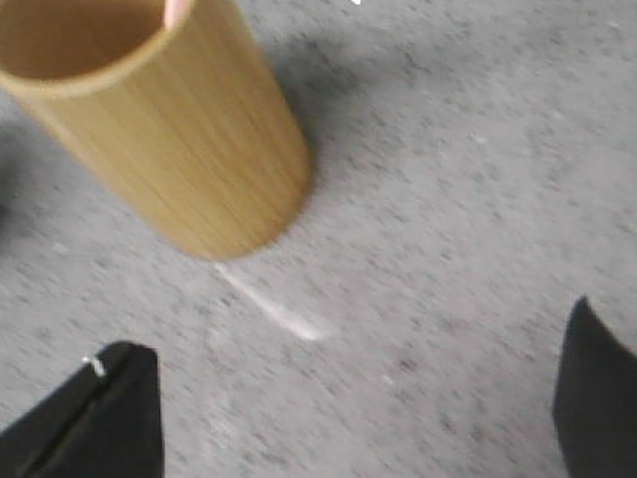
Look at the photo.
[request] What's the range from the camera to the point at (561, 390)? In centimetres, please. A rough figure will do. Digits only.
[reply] 11
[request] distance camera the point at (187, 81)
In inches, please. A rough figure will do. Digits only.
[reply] 9
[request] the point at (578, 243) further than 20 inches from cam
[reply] no
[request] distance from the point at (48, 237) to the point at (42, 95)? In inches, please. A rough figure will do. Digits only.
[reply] 6
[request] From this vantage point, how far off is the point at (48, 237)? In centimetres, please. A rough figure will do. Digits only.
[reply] 37
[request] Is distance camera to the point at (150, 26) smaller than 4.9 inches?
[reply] no
